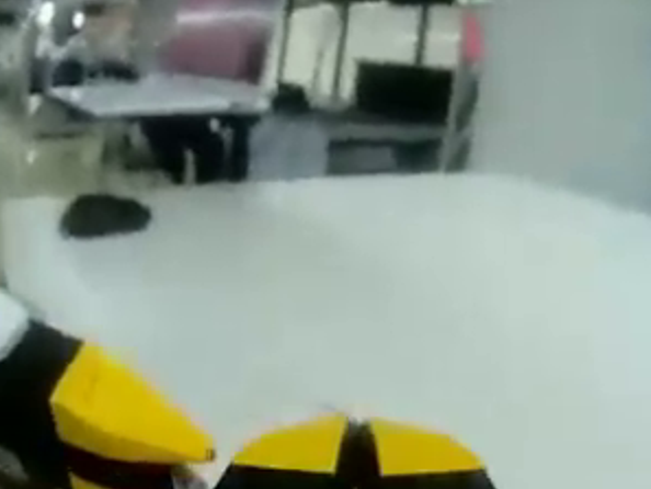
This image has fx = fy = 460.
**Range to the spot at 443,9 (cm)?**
Close to 351 centimeters.

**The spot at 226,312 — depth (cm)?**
33 centimeters.

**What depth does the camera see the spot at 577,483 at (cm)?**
Close to 19 centimeters.

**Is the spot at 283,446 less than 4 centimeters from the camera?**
No

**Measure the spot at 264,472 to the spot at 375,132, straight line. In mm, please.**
Roughly 2512 millimeters in a straight line.

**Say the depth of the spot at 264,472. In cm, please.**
That's 9 centimeters.

